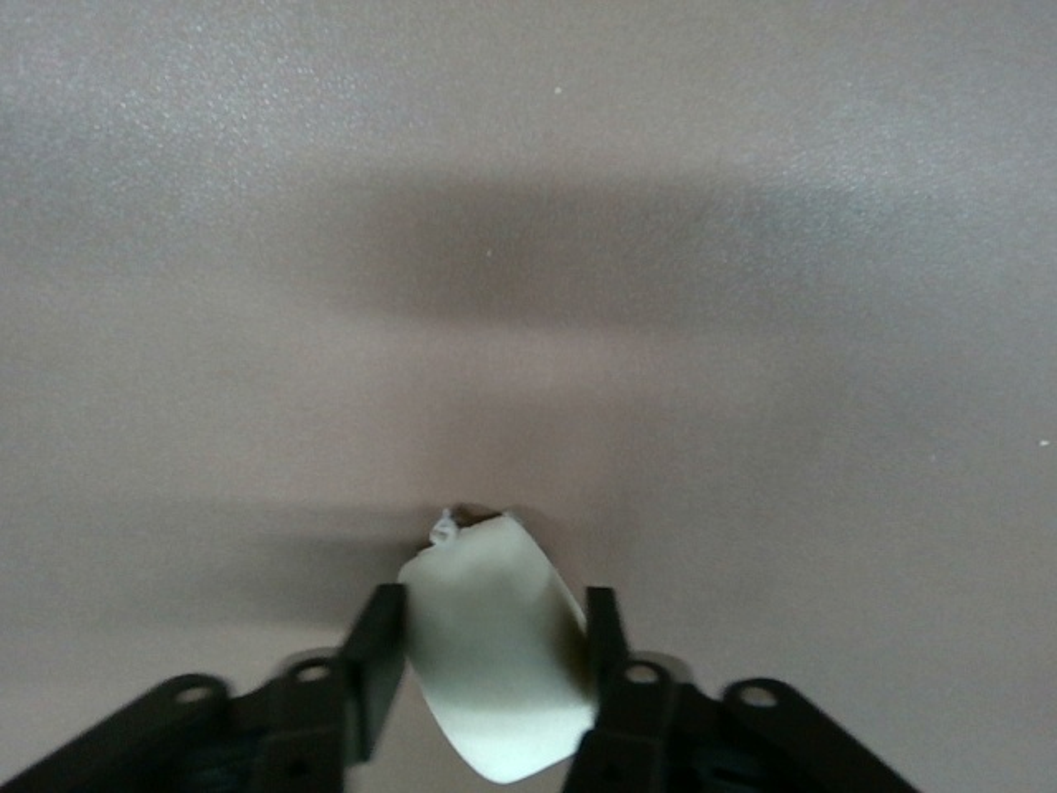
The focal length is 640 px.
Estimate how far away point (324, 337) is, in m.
0.145
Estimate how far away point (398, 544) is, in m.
0.163
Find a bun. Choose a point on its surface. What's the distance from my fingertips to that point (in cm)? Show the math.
Where the fingertips would meet: at (493, 645), depth ≈ 16.4 cm
Bun: at (496, 653), depth ≈ 13.7 cm
Forward = object depth - fingertip depth = 13.7 - 16.4 = -2.7 cm
Right of the fingertips ≈ 0.2 cm
Down from the fingertips ≈ -0.8 cm
Total distance = √(forward² + right² + down²) = √((-2.7)² + 0.2² + (-0.8)²) = 2.8 cm
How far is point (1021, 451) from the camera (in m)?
0.178
